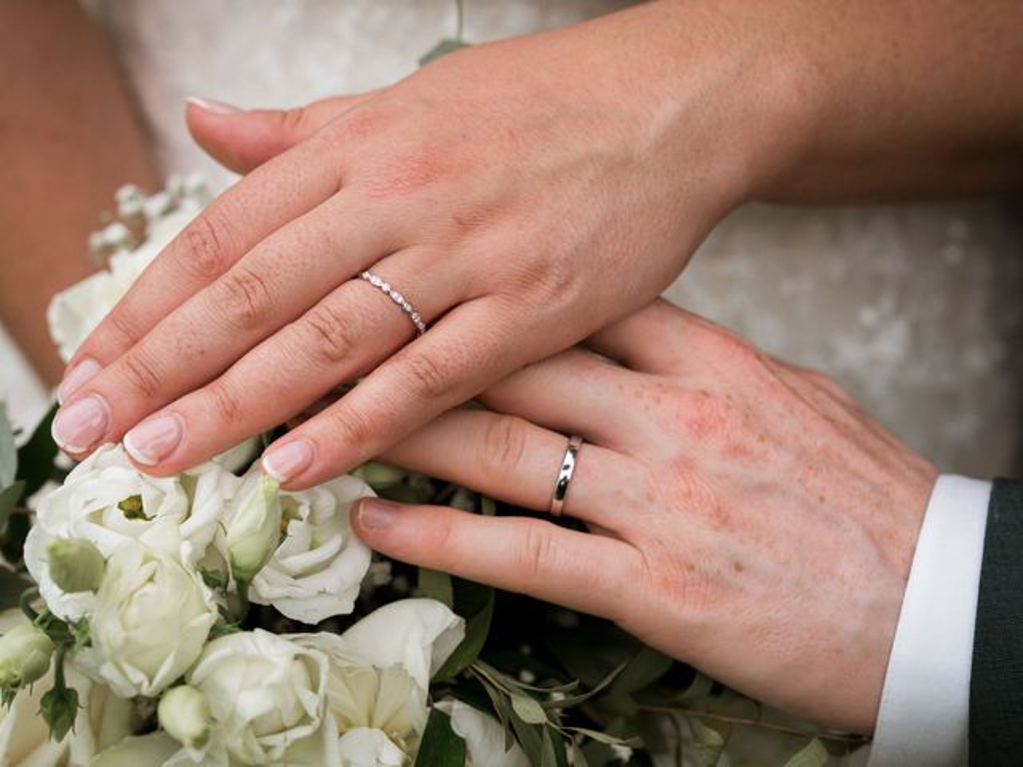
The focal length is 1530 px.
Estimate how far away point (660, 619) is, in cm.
39.4
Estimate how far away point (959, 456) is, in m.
0.563
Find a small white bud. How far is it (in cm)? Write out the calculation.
Location: (254, 531)
Opposite edges: (238, 580), (270, 476)
Size in pixels = sqrt((270 - 238)^2 + (580 - 476)^2) = 109 px
Real size: about 2.3 cm
Depth = focal length * real size / size in pixels = 1530 * 2.3 / 109 = 32.3 cm
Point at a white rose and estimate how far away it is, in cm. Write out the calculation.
Location: (125, 516)
Opposite edges: (24, 550), (237, 478)
Size in pixels = sqrt((237 - 24)^2 + (550 - 478)^2) = 225 px
Real size: about 5.0 cm
Depth = focal length * real size / size in pixels = 1530 * 5.0 / 225 = 34.0 cm
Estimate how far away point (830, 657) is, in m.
0.405
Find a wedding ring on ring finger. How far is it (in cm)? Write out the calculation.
Location: (565, 475)
Opposite edges: (553, 515), (577, 435)
Size in pixels = sqrt((577 - 553)^2 + (515 - 435)^2) = 84 px
Real size: about 2.2 cm
Depth = focal length * real size / size in pixels = 1530 * 2.2 / 84 = 40.1 cm
